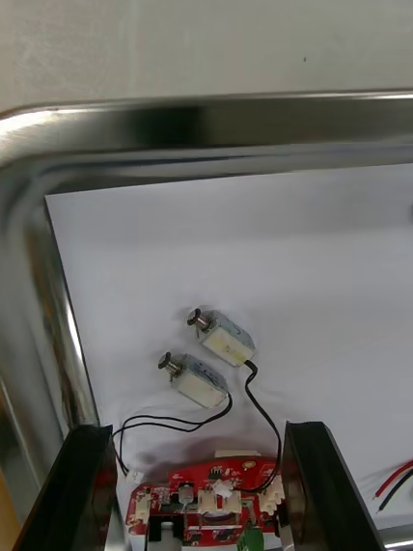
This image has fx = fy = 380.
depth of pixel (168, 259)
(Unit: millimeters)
133 mm.
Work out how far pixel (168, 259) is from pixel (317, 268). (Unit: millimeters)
56 mm.
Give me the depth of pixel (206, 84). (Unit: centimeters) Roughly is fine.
11 cm.
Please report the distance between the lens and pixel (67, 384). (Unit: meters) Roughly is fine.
0.14 m.
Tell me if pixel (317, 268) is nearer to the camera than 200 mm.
Yep.
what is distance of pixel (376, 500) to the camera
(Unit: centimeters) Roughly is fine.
21 cm.
